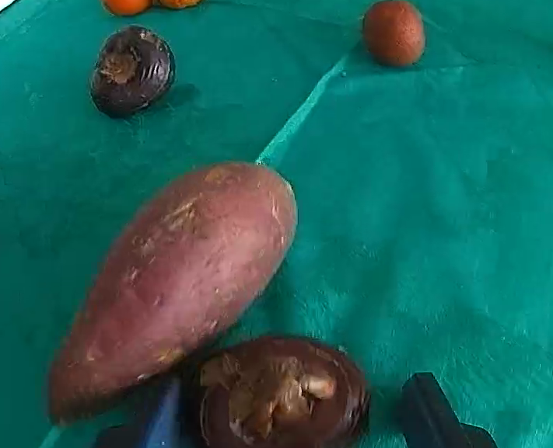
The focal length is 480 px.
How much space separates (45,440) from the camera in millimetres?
120

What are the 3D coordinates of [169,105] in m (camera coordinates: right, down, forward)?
(-0.048, -0.054, 0.207)

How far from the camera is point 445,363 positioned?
126mm

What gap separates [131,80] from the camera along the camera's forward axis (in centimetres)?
19.3

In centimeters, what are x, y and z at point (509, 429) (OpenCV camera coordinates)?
(6.4, 5.5, 11.1)

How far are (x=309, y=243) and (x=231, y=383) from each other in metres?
0.061

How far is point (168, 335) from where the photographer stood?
0.356 ft

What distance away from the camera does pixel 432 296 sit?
5.48 inches

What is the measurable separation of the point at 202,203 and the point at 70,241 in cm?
7.4

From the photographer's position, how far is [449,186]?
0.541ft

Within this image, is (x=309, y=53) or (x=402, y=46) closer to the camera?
(x=402, y=46)

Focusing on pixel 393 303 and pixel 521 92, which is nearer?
pixel 393 303

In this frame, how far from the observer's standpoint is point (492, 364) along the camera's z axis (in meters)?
0.124

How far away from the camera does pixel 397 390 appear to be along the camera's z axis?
0.122 meters

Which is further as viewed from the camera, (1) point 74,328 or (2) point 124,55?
(2) point 124,55

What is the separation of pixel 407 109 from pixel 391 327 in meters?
0.100

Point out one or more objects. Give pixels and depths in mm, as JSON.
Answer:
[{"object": "dark mangosteen", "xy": [281, 415], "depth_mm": 99}]

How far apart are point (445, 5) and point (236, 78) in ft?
0.455
